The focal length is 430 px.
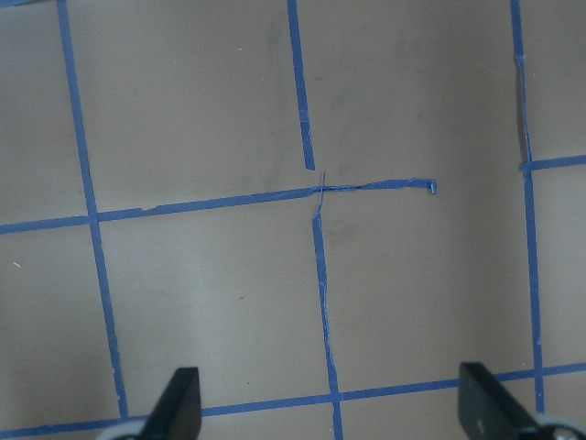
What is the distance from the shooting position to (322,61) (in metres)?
0.455

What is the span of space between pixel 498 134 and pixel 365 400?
1.102 feet

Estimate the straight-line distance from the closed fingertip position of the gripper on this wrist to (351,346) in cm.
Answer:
34.3

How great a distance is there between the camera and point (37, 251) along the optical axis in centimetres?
47.2

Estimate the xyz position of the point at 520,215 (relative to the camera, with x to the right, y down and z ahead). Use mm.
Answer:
(253, -7, 475)

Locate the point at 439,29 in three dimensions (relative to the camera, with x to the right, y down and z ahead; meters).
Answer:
(0.156, -0.205, 0.453)

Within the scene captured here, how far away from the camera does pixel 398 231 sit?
0.475 metres

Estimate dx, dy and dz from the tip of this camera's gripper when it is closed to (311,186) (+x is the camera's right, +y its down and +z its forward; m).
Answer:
(0.007, -0.096, 0.309)

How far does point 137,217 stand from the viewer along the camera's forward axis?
0.470 meters

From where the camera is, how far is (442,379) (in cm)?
49.4

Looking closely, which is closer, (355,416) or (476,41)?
(476,41)

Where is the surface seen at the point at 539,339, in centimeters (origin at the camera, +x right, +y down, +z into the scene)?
(28.4, 13.6, 49.0)

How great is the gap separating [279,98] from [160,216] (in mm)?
184

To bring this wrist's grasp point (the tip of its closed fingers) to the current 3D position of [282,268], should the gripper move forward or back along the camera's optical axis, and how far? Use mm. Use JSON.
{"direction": "forward", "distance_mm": 318}

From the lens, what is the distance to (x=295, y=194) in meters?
0.470

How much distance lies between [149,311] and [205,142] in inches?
7.86

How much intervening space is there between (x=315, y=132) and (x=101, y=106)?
232 mm

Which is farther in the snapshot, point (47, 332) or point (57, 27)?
point (47, 332)

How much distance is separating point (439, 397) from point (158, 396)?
0.327m

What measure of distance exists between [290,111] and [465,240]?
0.793ft

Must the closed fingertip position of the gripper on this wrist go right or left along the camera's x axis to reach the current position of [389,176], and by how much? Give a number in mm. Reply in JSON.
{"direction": "right", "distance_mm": 93}

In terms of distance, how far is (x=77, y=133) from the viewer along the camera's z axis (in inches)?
18.09

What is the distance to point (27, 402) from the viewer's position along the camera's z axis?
1.610ft

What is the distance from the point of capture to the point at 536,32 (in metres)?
0.454
